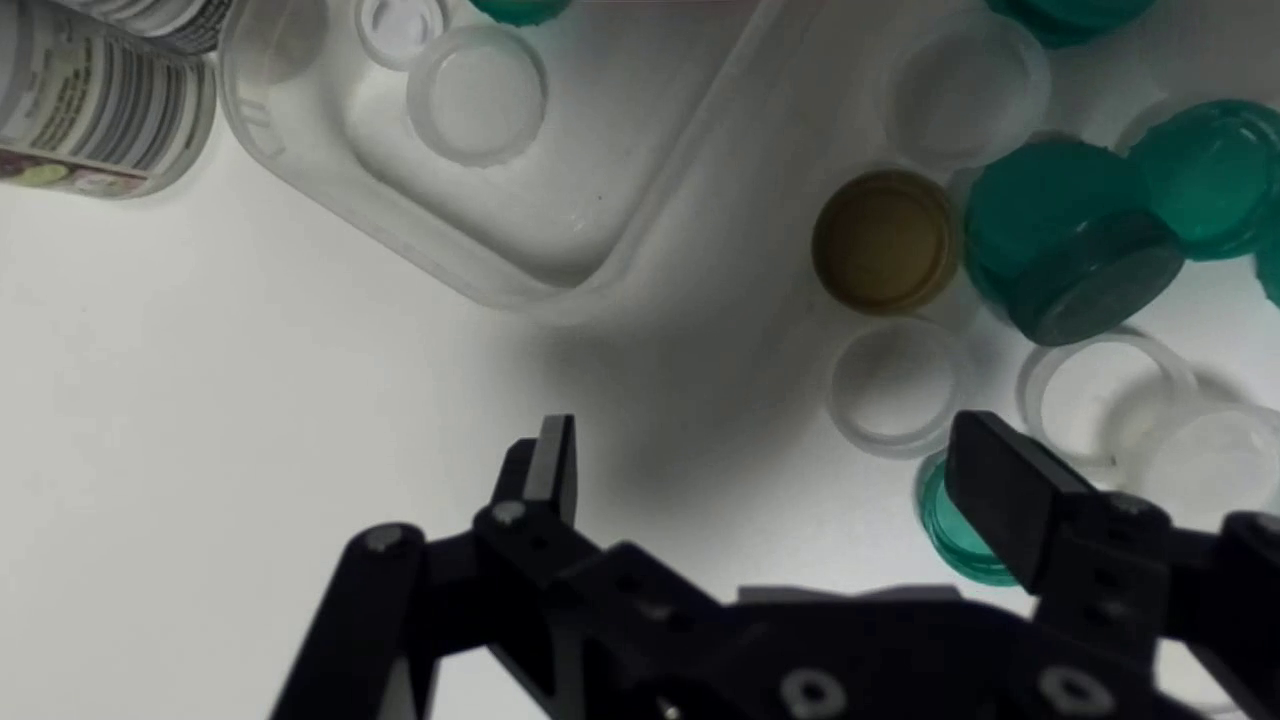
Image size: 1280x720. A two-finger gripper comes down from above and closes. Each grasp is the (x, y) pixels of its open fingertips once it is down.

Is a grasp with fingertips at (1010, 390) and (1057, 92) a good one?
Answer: Yes

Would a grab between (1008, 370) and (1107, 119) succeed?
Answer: Yes

